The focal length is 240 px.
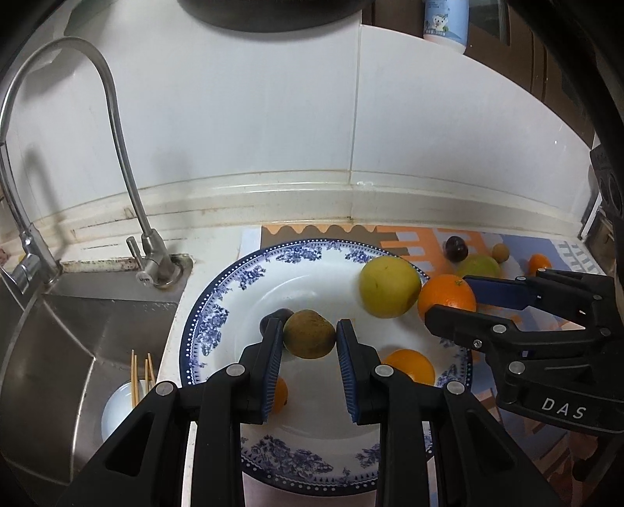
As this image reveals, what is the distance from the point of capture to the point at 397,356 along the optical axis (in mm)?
132

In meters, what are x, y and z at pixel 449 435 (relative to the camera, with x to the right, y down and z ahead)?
(0.040, 0.049, 0.047)

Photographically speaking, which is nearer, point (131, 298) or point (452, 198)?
point (131, 298)

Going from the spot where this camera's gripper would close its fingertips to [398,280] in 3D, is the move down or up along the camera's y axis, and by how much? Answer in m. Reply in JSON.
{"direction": "up", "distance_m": 0.024}

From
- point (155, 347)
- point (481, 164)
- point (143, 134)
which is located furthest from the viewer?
point (481, 164)

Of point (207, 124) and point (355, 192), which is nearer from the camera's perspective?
point (207, 124)

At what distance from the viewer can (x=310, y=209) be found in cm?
28.5

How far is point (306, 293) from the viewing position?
201mm

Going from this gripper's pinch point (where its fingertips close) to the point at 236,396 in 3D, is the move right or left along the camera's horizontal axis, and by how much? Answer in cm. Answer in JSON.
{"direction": "left", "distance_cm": 2.3}

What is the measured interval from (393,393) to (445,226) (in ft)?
1.00

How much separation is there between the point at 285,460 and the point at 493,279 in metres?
0.17

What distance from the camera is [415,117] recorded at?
0.725 ft

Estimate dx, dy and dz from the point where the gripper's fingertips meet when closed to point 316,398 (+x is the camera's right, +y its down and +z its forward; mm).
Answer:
(5, 50, 6)

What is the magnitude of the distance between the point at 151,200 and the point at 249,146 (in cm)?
15.0

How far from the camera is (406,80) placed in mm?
190

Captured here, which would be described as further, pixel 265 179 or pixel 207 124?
pixel 265 179

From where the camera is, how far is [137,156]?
8.78 inches

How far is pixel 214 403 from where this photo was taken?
5.9 cm

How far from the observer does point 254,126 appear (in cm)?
22.5

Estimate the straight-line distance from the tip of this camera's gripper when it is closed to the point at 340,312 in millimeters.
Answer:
63

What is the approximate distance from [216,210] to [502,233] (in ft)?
1.43

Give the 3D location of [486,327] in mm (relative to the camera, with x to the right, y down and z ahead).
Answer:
(82, 29, 87)

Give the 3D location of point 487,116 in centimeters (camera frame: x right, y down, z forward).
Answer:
(23.8, -19.9, 20.5)

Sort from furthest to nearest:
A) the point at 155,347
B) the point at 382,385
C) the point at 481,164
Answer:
1. the point at 481,164
2. the point at 155,347
3. the point at 382,385

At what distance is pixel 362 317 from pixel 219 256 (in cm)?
15.9

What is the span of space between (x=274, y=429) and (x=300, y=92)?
29.0cm

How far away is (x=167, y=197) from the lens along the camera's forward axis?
26.0 cm
